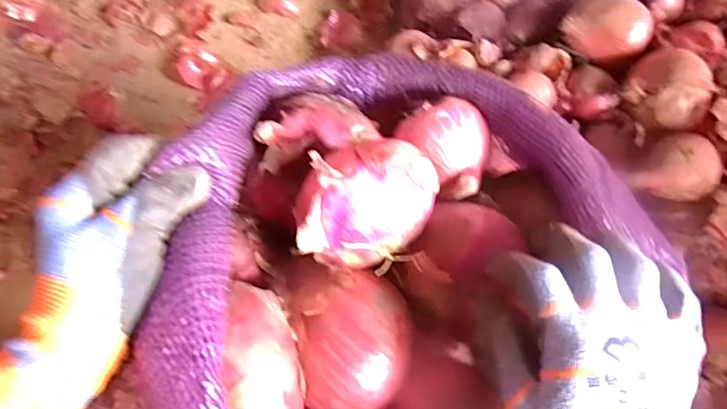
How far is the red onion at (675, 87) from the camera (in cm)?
58.5
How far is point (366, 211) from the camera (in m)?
0.260
